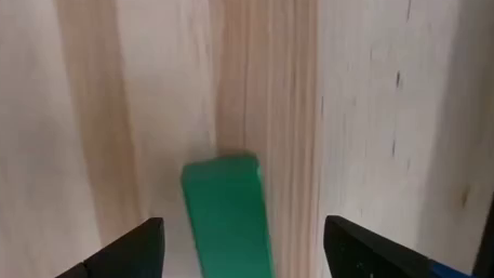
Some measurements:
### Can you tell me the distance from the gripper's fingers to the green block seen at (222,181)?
1.8 cm

